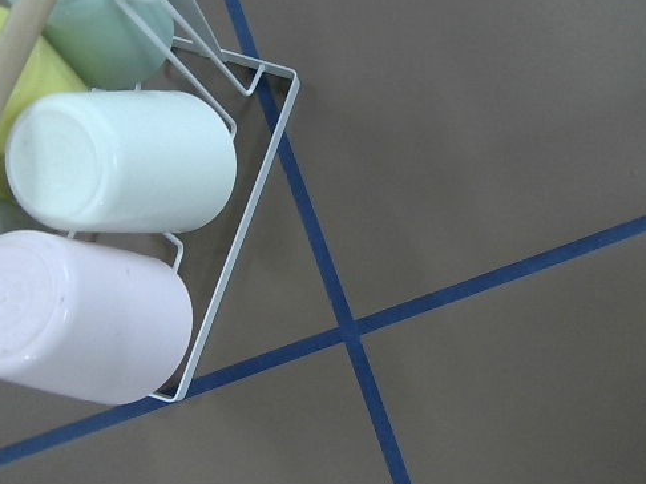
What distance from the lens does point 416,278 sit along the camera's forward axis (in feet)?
1.24

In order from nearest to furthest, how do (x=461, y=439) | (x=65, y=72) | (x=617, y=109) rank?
(x=65, y=72), (x=461, y=439), (x=617, y=109)

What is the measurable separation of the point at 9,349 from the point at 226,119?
0.744 feet

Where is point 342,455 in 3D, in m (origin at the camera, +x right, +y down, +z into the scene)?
(0.011, 0.125, 0.364)

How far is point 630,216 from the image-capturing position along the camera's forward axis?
37.3cm

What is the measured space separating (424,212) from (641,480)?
0.20m

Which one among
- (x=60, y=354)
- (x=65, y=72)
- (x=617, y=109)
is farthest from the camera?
(x=617, y=109)

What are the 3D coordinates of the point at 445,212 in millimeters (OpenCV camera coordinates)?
(77, -19, 385)

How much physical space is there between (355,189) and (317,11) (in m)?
0.13

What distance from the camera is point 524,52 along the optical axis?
399mm

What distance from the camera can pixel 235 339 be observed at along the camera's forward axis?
383 millimetres

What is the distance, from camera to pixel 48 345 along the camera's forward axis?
8.35 inches

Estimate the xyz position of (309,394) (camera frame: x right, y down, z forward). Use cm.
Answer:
(-0.8, 9.1, 37.2)

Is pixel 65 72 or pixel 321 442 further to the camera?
pixel 321 442

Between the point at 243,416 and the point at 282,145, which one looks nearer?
the point at 243,416

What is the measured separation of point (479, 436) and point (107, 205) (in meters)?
0.25

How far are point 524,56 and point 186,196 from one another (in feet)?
0.86

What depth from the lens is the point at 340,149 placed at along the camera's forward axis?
399 mm

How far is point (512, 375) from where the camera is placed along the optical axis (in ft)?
1.19

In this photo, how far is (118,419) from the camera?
38.1cm

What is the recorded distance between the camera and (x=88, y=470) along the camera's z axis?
0.38m

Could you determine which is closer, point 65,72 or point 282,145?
point 65,72
